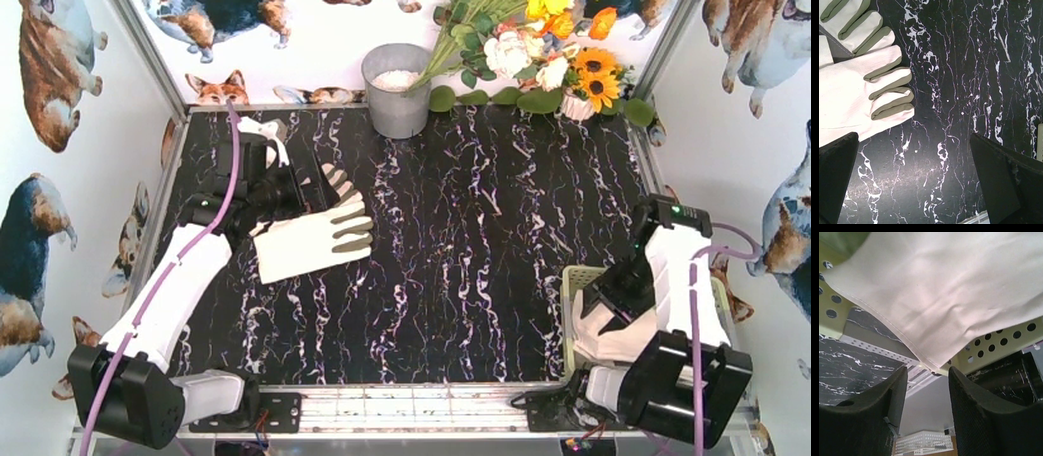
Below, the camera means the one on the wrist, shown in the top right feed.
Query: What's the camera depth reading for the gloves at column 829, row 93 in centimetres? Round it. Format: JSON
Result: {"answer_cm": 27}
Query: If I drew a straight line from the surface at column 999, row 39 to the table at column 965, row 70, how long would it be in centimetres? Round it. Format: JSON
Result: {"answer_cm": 13}
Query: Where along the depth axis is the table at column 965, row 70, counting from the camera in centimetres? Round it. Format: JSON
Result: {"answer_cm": 42}
